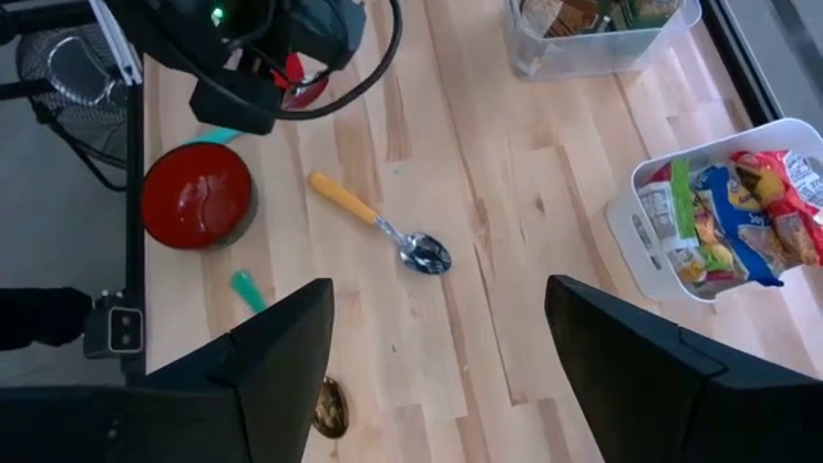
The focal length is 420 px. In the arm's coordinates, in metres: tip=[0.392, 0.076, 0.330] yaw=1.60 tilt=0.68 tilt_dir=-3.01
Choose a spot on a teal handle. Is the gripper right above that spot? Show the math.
Teal handle: pixel (244, 284)
Spot straight below the gripper: (446, 350)
Error right in the image ≈ -0.214 m
Error up in the image ≈ 0.067 m
Image right, in the arm's axes = (cos(yaw), sin(yaw)) = (cos(1.60), sin(1.60)) = (-0.029, 1.000)
Image up, in the arm's axes = (-sin(yaw), cos(yaw)) = (-1.000, -0.029)
Move = error right × image right + error up × image up = -0.214 × (-0.029, 1.000) + 0.067 × (-1.000, -0.029) = (-0.061, -0.216) m
Target = tip + move = (0.392, 0.076) + (-0.061, -0.216) = (0.331, -0.140) m
Distance to move = √((-0.061)² + (-0.216)²) = 0.224 m
Lined up (within 0.02 m)? 0.224 ≥ 0.02, so no
